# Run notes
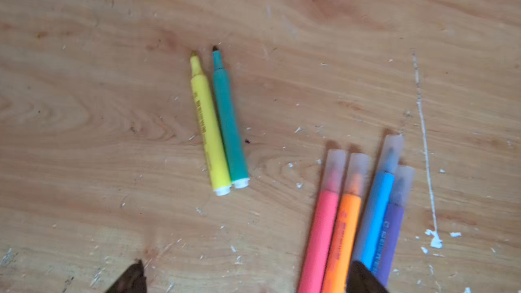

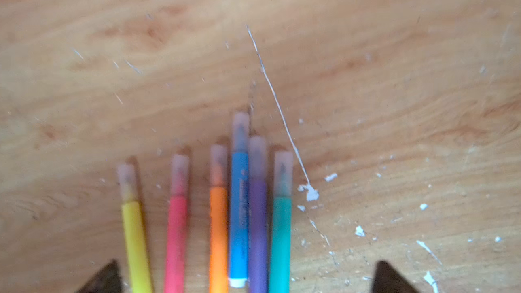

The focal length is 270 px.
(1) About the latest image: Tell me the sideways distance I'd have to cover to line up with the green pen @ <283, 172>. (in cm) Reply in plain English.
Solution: About 3.9 cm to the right.
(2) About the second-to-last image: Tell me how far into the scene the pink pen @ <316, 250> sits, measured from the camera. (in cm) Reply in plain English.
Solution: 21.6 cm from the camera.
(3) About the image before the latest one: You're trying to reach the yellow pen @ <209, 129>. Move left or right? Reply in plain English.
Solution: From what I can see, left.
